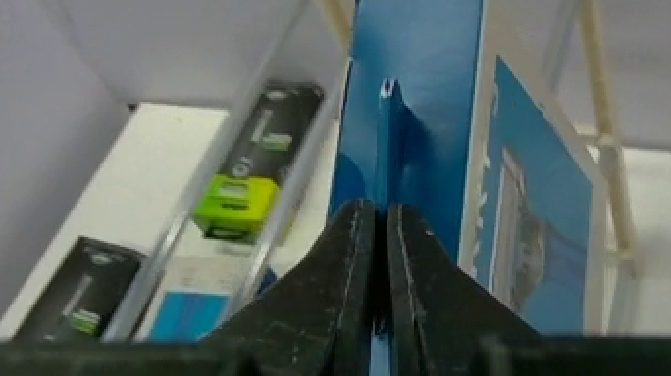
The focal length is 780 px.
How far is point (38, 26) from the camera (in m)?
0.939
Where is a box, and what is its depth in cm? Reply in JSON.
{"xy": [232, 212], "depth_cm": 79.5}
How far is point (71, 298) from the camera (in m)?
0.787
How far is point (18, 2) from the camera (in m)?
0.910
